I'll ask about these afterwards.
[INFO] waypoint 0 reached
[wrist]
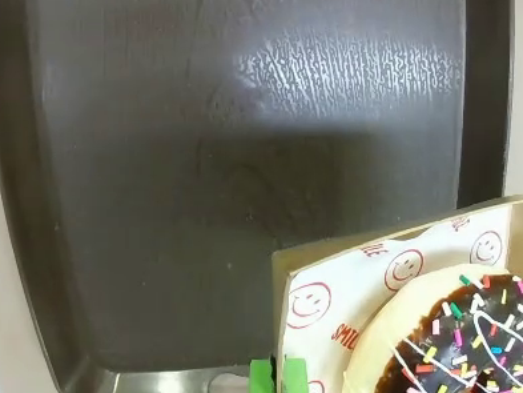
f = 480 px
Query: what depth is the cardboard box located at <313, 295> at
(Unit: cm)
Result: 13.8 cm
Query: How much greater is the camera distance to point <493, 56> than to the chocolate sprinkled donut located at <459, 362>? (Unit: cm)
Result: 9.8 cm
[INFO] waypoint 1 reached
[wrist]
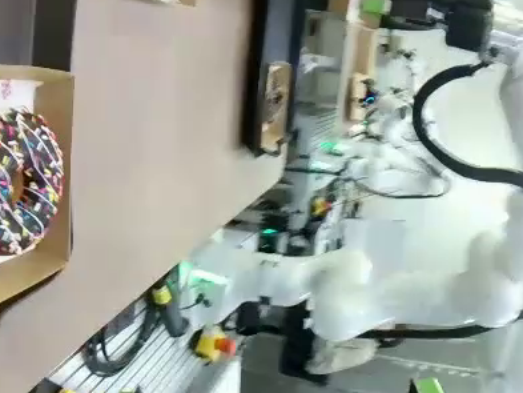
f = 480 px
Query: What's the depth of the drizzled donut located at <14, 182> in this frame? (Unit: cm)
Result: 27.4 cm
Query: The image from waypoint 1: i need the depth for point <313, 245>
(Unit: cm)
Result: 263.2 cm
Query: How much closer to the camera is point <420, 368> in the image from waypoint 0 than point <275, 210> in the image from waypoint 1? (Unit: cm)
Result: 242.3 cm
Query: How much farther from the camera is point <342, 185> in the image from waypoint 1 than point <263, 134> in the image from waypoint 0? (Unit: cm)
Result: 250.5 cm
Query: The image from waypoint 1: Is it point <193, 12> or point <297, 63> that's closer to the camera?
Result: point <193, 12>
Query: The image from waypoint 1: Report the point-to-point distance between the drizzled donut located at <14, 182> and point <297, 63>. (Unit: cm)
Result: 82.1 cm
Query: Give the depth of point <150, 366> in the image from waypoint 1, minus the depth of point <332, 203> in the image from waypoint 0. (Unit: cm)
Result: 62.9 cm
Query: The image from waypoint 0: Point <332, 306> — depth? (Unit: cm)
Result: 14.2 cm
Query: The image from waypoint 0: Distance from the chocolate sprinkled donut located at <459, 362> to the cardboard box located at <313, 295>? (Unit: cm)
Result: 5.9 cm
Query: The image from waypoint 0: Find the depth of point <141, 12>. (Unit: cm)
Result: 24.2 cm
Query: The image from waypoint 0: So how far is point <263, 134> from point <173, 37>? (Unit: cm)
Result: 7.2 cm
